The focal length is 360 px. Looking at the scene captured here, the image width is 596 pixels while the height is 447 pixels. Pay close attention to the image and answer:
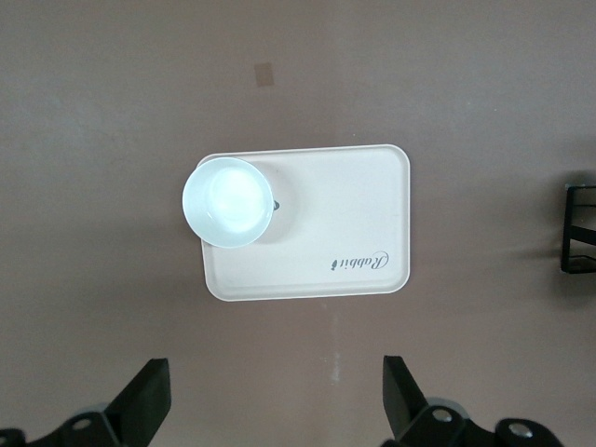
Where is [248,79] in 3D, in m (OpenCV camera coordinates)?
(-0.073, -0.204, 0.495)

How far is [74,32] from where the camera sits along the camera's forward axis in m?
0.48

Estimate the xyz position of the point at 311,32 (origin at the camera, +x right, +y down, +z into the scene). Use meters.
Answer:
(0.014, -0.263, 0.483)

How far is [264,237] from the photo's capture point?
1.762 feet

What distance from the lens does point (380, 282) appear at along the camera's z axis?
549mm

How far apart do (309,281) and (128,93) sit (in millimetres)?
373

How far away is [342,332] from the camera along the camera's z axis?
0.57 metres

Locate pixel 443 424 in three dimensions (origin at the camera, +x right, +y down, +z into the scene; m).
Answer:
(0.040, 0.055, 0.100)

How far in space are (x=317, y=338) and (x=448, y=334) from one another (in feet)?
0.68

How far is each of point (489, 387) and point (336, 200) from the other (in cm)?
39.8

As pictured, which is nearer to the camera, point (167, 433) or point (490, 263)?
point (490, 263)

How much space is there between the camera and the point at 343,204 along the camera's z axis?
0.53 meters

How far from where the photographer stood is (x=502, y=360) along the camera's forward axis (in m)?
0.57

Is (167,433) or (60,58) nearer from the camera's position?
(60,58)

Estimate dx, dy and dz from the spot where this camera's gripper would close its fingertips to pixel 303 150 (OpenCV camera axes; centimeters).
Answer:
(1.3, -17.1, 34.7)

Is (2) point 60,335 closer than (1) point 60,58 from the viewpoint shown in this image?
No

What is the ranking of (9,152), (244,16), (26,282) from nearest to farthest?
(244,16) → (9,152) → (26,282)

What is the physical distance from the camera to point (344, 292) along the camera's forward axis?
1.813 ft

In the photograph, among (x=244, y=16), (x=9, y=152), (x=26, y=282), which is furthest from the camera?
(x=26, y=282)

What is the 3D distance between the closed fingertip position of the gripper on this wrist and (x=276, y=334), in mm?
417

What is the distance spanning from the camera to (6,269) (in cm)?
54.8

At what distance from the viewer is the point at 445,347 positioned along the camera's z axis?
0.57 metres

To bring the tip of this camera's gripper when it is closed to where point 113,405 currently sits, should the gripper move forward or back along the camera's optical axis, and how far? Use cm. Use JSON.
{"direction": "back", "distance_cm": 4.9}

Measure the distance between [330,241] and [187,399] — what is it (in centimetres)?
35.2

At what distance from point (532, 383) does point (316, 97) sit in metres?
0.57

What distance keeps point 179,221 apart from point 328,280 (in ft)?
0.79

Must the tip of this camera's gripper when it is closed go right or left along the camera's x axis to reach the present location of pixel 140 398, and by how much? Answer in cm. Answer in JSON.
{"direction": "left", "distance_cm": 4.5}
